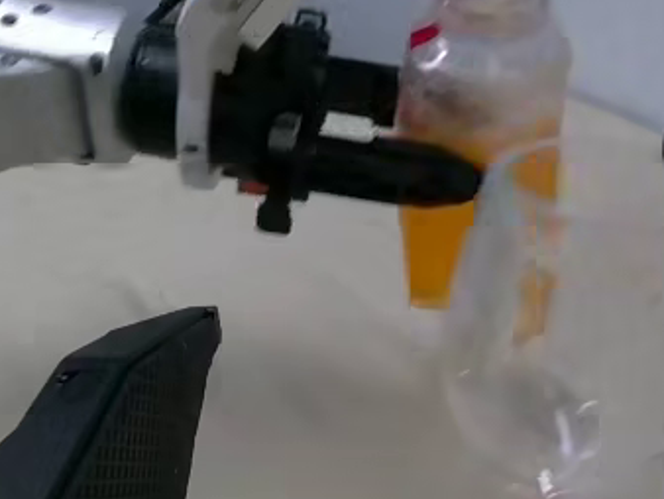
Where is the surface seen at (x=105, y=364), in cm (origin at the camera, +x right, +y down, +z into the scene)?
(-2.2, 1.2, 7.9)

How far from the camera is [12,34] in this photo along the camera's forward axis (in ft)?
0.976

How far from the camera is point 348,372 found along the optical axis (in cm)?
39.6

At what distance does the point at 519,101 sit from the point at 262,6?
0.342ft

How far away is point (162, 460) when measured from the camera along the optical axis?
83 mm

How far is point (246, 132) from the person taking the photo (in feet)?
0.992

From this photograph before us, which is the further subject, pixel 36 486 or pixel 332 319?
pixel 332 319

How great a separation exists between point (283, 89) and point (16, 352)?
20.9cm

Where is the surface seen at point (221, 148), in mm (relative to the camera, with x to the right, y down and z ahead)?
(-42, -39, 306)

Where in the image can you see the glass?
(578, 338)

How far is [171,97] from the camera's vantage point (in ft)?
0.989

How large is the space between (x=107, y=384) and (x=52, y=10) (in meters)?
0.266

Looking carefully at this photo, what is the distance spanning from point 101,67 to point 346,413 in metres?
0.186

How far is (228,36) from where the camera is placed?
0.283 metres

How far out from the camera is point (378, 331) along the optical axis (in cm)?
43.1

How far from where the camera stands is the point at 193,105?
294 mm
